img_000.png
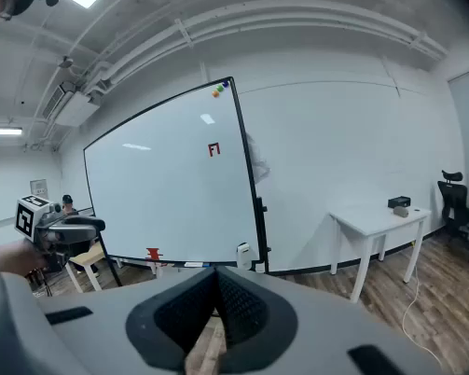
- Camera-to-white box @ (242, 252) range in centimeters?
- 59.0 centimeters
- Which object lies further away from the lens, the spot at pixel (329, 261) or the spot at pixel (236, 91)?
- the spot at pixel (329, 261)
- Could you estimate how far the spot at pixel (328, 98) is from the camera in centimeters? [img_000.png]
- 133.0 centimeters
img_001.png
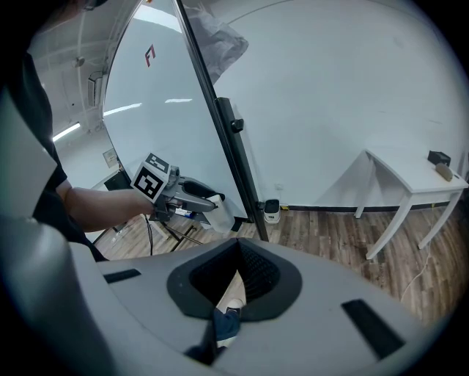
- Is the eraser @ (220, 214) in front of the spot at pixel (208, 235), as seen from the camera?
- yes
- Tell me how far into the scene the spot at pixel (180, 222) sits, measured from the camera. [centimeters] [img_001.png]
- 176.6 centimeters
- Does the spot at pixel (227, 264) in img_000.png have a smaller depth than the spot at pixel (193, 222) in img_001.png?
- yes
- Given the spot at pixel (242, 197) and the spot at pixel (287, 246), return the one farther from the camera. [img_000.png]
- the spot at pixel (287, 246)
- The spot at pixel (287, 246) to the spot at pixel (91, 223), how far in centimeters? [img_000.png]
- 171.0 centimeters
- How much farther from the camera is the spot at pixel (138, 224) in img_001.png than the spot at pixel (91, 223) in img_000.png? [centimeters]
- 188.8 centimeters
